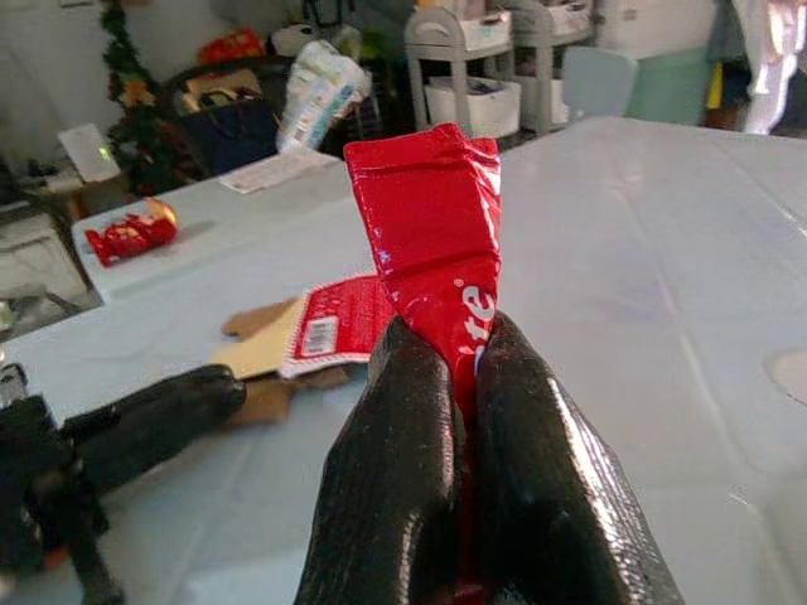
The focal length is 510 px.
> will need to grip the red wrapper near (435, 241), how wide is it
Answer in a sentence.
A gripper closing on the red wrapper near (435, 241) needs an opening of about 0.022m.
> What is the depth value of the red wrapper near (435, 241)? Answer in a sentence.
Along the camera's viewing axis, the red wrapper near (435, 241) is 0.096m out.
